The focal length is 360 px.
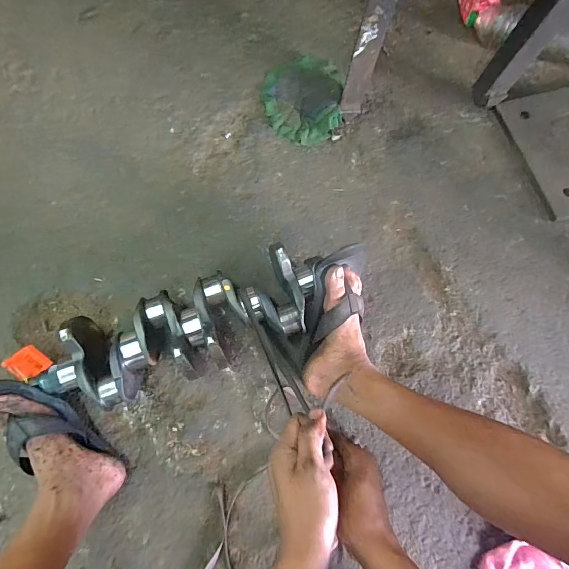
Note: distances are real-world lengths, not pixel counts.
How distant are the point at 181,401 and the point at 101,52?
82.4cm

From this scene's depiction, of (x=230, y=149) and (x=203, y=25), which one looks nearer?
(x=230, y=149)

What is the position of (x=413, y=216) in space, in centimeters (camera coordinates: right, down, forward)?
(27.3, -14.3, 76.9)

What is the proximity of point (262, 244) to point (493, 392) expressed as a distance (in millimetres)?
527

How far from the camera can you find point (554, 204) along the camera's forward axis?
786mm

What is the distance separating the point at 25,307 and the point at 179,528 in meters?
0.488

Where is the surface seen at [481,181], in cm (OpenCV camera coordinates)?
(43.4, -22.7, 80.1)

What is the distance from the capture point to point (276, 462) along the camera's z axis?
1.097 ft

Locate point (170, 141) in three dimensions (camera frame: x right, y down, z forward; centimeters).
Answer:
(-24.9, -31.2, 79.1)

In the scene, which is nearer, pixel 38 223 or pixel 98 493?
pixel 98 493

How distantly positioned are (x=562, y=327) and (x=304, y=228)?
1.825ft

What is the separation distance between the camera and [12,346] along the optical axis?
0.670 metres

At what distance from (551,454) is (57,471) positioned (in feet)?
2.104

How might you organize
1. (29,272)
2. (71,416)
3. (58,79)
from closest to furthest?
(71,416)
(29,272)
(58,79)

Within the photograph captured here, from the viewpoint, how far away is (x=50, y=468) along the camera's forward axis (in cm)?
51.9

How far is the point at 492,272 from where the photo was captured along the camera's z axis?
75.5 centimetres

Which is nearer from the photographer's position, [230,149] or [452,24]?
[230,149]

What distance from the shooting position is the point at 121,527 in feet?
1.974

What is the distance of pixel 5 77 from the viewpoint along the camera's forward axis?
2.714ft

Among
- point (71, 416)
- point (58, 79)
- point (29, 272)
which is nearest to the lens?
point (71, 416)

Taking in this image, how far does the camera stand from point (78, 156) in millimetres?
780

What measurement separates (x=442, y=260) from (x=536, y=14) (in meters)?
0.463

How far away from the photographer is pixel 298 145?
2.608 feet
